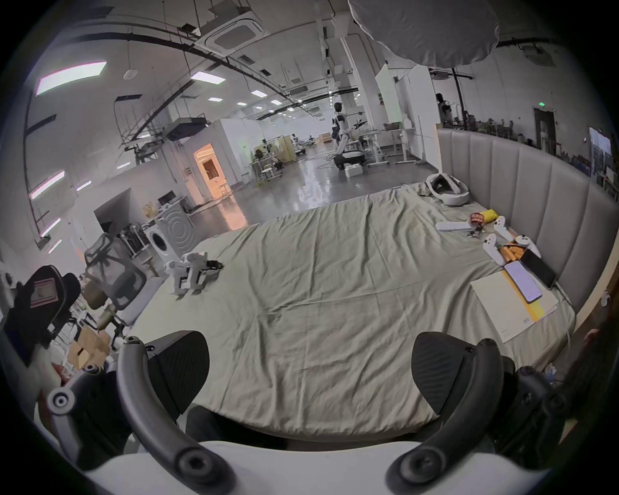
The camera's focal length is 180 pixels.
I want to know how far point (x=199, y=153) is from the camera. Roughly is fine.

624 centimetres

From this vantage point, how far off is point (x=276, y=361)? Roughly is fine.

41 centimetres

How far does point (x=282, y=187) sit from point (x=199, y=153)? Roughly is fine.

502 centimetres

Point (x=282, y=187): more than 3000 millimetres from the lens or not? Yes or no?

Yes

